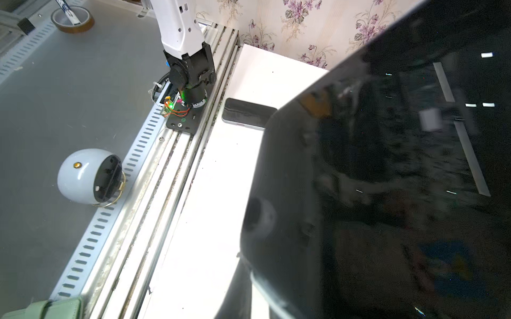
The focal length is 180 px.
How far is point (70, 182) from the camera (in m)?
0.272
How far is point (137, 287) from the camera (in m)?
0.312
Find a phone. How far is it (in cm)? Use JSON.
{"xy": [242, 113], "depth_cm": 47.8}
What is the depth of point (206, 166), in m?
0.416
